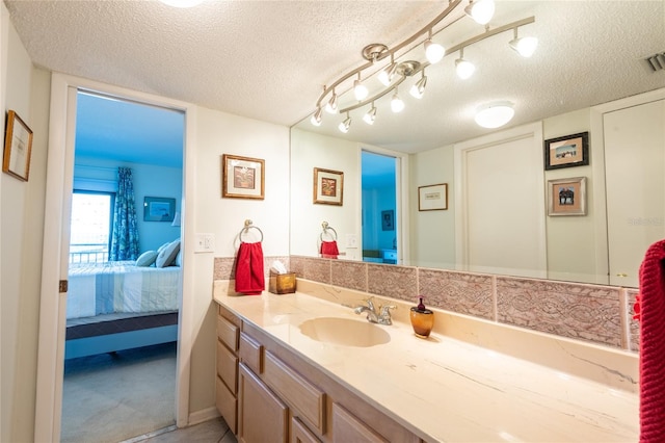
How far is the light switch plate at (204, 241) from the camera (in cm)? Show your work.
Edge pixels: (194, 243), (214, 243)
Physical span: about 13.3 cm
Apparent span = 214 - 194 = 20 px
Focal length: about 290 px
Depth = focal length * physical span / apparent span = 290 * 13.3 / 20 = 192.8 cm
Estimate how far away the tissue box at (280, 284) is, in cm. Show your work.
Edge pixels: (268, 283), (296, 283)
Physical span: about 19.2 cm
Apparent span = 296 - 268 = 28 px
Depth = focal length * physical span / apparent span = 290 * 19.2 / 28 = 198.9 cm
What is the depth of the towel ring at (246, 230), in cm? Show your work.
Edge pixels: (238, 234), (263, 234)
Physical span: about 18.3 cm
Apparent span = 263 - 238 = 25 px
Depth = focal length * physical span / apparent span = 290 * 18.3 / 25 = 212.3 cm
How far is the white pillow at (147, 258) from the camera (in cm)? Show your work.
Edge pixels: (136, 265), (157, 252)
Physical span: about 29.4 cm
Apparent span = sqrt((157 - 136)^2 + (265 - 252)^2) = 25 px
Depth = focal length * physical span / apparent span = 290 * 29.4 / 25 = 341.0 cm
